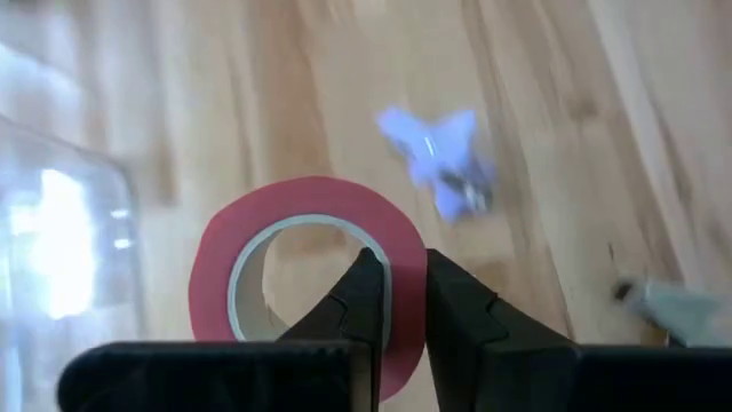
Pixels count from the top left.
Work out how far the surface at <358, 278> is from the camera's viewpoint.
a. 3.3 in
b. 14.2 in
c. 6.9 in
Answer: a
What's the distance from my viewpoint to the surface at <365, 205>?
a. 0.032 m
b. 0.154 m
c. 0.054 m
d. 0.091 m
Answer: d
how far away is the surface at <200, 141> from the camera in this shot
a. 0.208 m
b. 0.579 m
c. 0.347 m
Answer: a
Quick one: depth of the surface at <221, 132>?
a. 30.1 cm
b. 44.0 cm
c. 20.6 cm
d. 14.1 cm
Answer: c
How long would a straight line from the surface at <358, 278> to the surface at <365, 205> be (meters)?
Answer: 0.018 m
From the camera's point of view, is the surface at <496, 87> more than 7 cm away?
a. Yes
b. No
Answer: a
